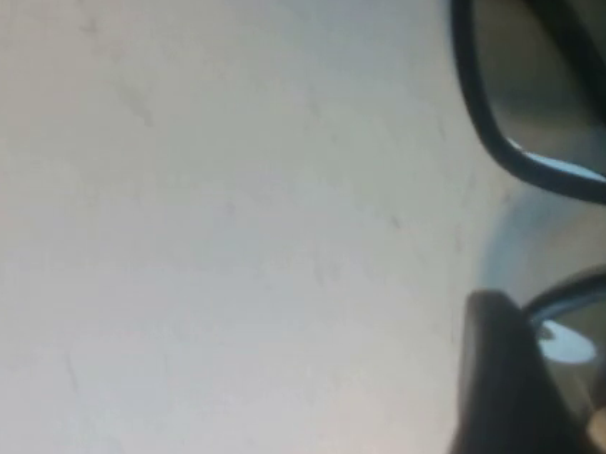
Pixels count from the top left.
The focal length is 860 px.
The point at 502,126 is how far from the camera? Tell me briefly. Estimated at 176 mm.
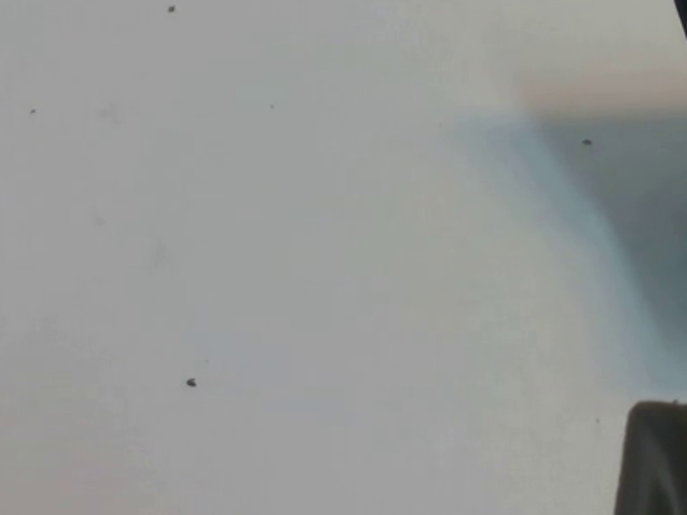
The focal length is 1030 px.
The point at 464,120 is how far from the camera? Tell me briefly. Estimated at 375 mm.
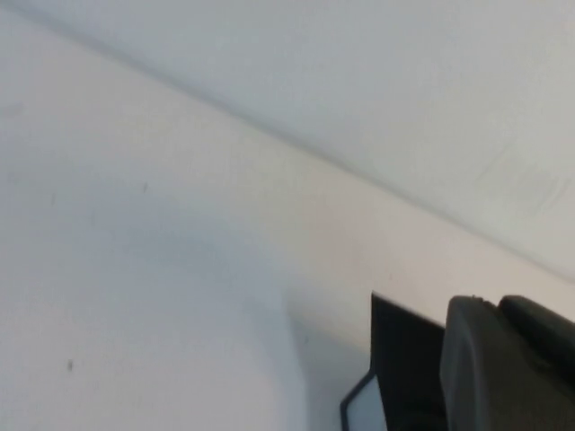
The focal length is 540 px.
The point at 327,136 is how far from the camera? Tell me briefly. Estimated at 715 mm.
